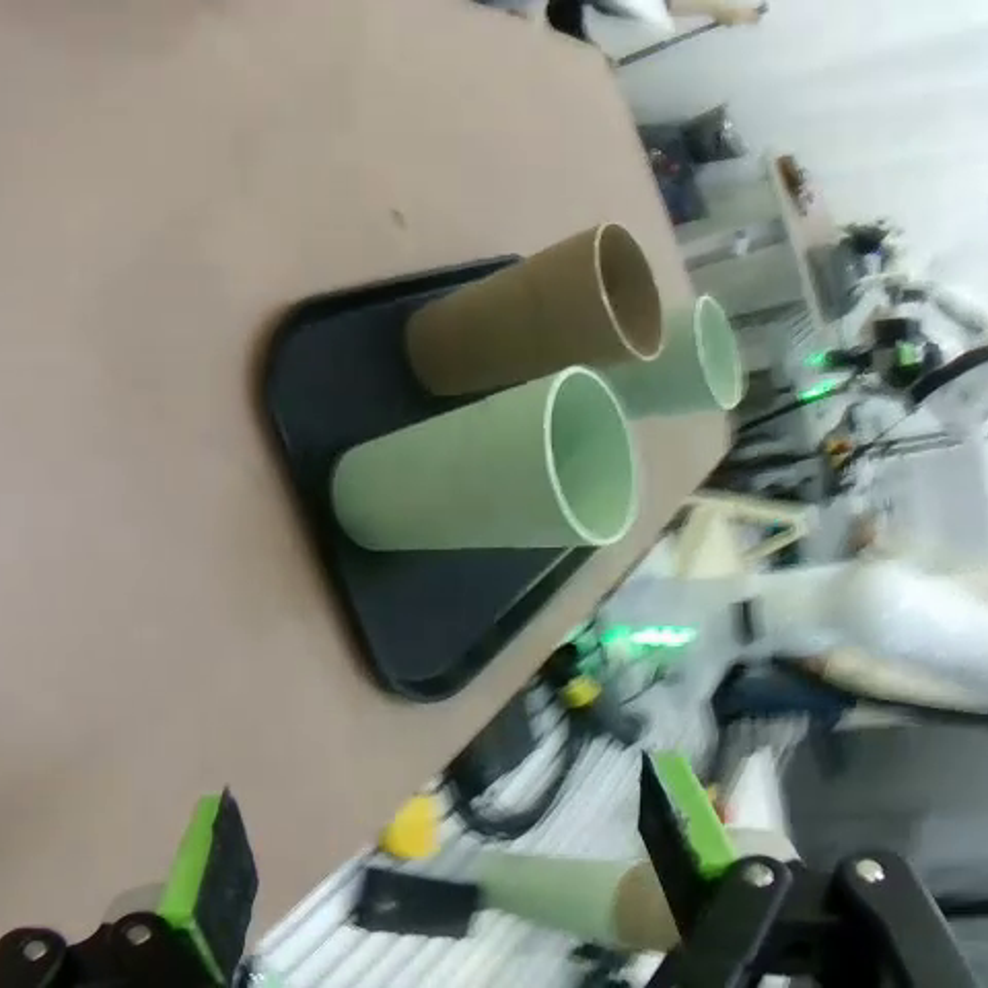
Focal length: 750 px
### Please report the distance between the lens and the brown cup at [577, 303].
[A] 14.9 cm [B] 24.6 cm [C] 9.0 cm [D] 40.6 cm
[D] 40.6 cm

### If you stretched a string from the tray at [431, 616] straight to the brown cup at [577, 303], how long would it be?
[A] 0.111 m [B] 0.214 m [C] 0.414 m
[B] 0.214 m

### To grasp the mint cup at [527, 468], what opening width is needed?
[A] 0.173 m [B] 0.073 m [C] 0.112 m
[B] 0.073 m

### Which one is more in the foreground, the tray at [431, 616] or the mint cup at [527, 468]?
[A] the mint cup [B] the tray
[A] the mint cup

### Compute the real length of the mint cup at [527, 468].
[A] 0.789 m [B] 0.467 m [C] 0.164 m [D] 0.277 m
[C] 0.164 m

